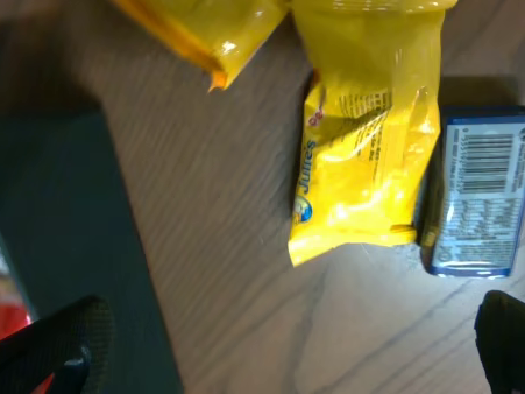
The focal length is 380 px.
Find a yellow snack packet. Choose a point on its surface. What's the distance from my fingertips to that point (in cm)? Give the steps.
Where the fingertips would meet: pixel (290, 321), depth ≈ 9.5 cm
Yellow snack packet: pixel (368, 22), depth ≈ 14.2 cm
Forward = object depth - fingertip depth = 14.2 - 9.5 = 4.7 cm
Right of the fingertips ≈ 2.9 cm
Down from the fingertips ≈ -9.5 cm
Straight-line distance = sqrt(forward^2 + right^2 + down^2) = sqrt(4.7^2 + 2.9^2 + (-9.5)^2) = 11.0 cm
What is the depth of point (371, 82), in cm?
14.4
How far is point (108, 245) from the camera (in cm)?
18.9
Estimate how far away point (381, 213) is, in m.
0.171
